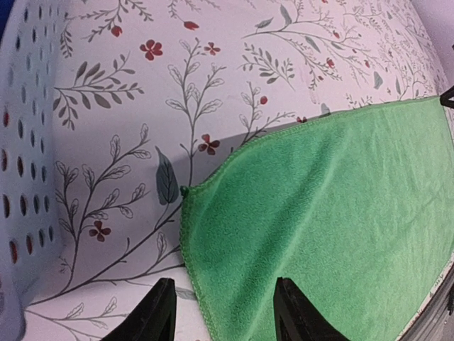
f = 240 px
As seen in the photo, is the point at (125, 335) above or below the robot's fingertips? below
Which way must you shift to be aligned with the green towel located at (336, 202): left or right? right
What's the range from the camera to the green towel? 191 millimetres
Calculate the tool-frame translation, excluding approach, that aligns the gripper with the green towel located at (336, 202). right: 95 millimetres; down: 22 millimetres
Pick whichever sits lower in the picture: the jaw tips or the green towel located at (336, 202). the jaw tips
